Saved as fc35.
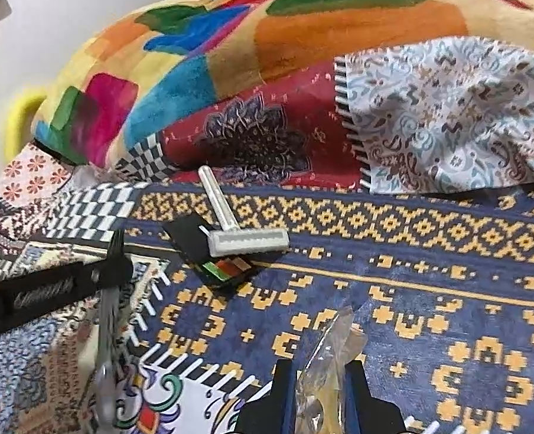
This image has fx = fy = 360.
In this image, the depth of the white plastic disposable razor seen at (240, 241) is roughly 0.184 meters.
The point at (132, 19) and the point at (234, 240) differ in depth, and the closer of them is the point at (234, 240).
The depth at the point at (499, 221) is 0.161 meters.
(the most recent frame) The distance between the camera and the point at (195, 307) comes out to 0.190 meters.
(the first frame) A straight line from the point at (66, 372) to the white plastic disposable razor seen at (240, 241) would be 0.143 meters long.
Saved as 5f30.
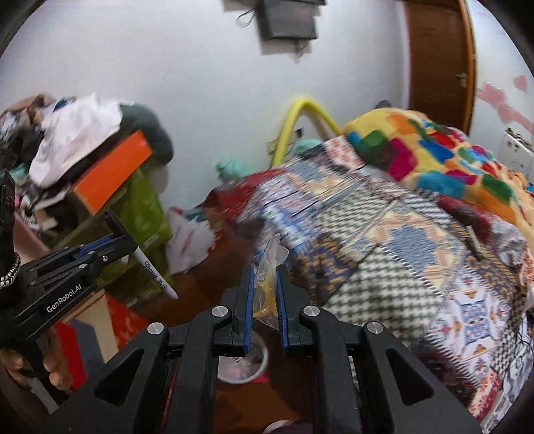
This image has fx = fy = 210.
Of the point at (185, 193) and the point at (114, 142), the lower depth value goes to the point at (114, 142).
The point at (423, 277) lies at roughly 0.304 meters from the camera.
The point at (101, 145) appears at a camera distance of 0.481 meters.
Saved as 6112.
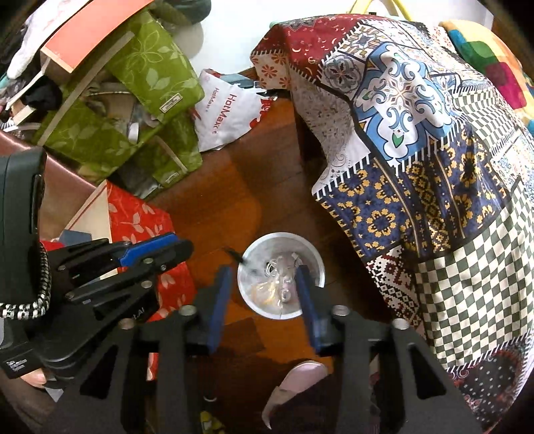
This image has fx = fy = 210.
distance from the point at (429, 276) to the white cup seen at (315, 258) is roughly 0.253 meters
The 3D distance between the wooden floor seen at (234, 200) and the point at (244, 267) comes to 0.311 meters.
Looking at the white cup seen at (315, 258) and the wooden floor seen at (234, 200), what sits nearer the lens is the white cup.
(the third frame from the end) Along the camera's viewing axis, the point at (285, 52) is 0.300 meters out.
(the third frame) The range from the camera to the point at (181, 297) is 0.539 meters.
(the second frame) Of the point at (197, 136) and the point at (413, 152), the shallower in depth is the point at (413, 152).
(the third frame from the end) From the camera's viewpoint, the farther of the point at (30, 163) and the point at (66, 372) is the point at (30, 163).
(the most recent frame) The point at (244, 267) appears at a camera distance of 0.462 meters.
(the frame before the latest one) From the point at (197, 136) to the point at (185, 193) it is 0.352 meters.
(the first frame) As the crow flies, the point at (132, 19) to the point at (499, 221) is 0.744 meters.
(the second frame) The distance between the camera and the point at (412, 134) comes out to 0.614 meters.
